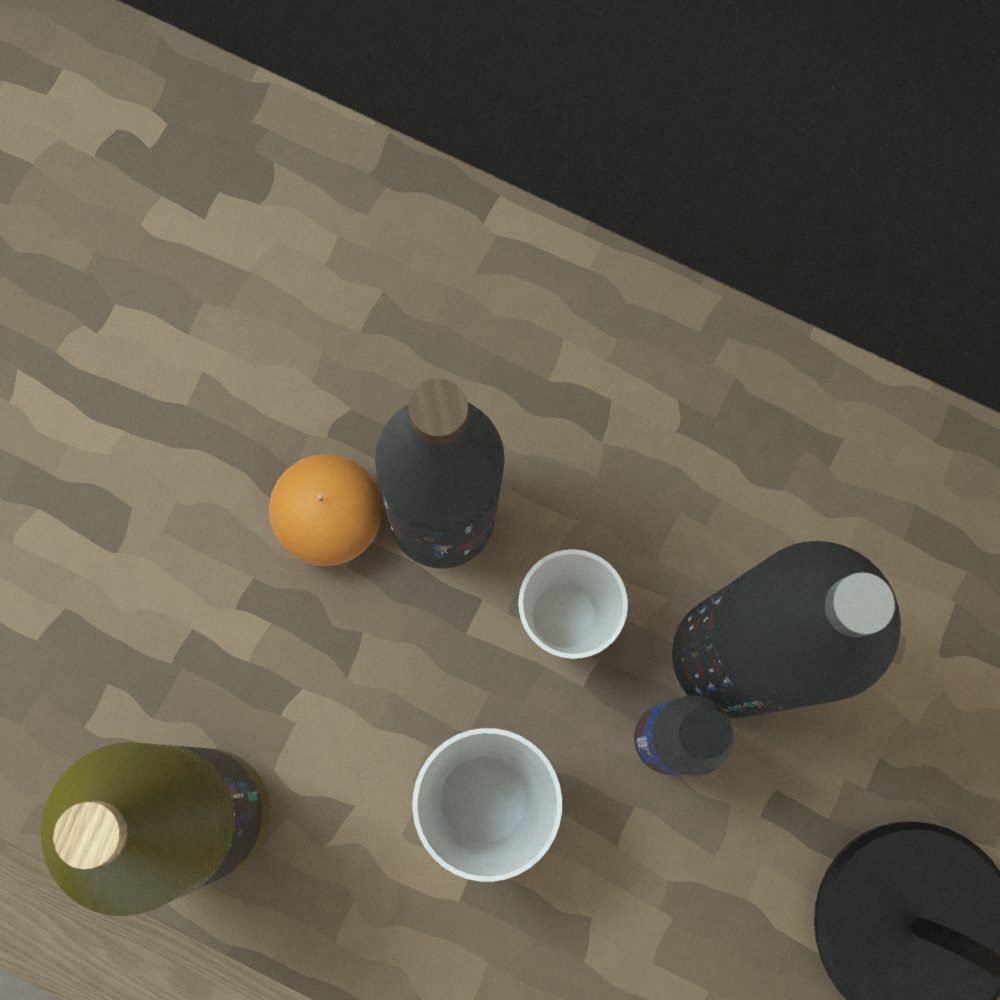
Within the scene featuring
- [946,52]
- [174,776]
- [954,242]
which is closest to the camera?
[174,776]

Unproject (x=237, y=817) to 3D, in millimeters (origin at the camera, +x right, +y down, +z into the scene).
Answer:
(-153, 185, 788)

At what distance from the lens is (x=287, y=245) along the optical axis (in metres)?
1.011

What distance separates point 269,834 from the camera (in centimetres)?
92.8

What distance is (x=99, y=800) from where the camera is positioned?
646mm

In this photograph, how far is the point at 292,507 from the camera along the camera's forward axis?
0.904 m

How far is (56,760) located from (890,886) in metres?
0.578

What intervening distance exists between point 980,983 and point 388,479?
52.9 cm

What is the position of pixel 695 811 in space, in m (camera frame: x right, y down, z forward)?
(0.136, 0.217, 0.941)

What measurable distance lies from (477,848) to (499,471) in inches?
10.95

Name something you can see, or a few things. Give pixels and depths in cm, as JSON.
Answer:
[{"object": "cup", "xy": [573, 603], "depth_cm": 96.2}]

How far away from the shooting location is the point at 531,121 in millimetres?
1365

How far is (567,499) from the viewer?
3.218ft

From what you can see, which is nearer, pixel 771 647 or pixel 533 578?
pixel 771 647

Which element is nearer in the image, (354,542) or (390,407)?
(354,542)

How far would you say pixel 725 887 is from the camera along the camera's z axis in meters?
0.932

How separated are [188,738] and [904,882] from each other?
1.643 ft

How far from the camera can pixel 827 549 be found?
2.395 feet
